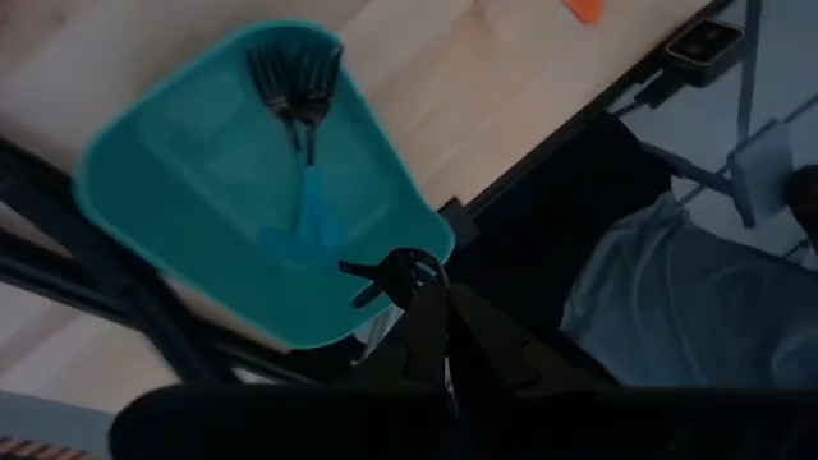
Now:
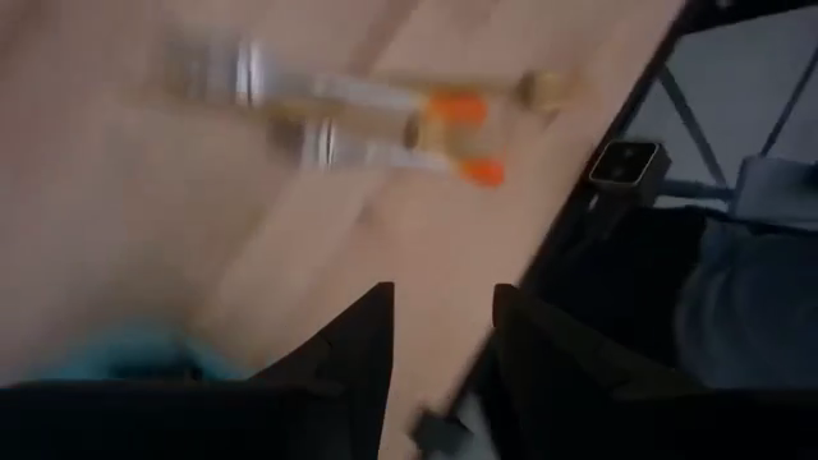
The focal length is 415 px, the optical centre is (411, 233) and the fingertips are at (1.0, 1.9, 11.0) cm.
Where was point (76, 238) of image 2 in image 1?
out of view
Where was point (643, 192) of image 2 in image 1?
[707, 74]
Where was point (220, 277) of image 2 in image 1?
[340, 28]
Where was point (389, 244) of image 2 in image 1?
[485, 46]
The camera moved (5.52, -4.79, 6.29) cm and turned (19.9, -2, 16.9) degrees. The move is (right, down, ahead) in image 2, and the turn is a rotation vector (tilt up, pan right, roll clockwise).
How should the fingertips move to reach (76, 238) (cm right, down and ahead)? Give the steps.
Match in image 1: out of view, so can't triangulate
Estimated depth ≈ 19.8 cm
Right of the camera ≈ -16.2 cm
Down from the camera ≈ 0.2 cm
From the fingertips = (right, down, depth) − fingertips = (-16.2, 0.2, 19.8) − (1.0, 1.9, 11.0) = (-17.2, -1.7, 8.8) cm
Between the fingers? no
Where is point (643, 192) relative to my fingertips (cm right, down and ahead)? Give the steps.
Match in image 1: (707, 74)
Lens distortion: too large to triangulate
Estimated depth ≈ 31.5 cm
Right of the camera ≈ 17.8 cm
Down from the camera ≈ -3.2 cm
From the fingertips = (right, down, depth) − fingertips = (17.8, -3.2, 31.5) − (1.0, 1.9, 11.0) = (16.8, -5.1, 20.5) cm
Between the fingers? no
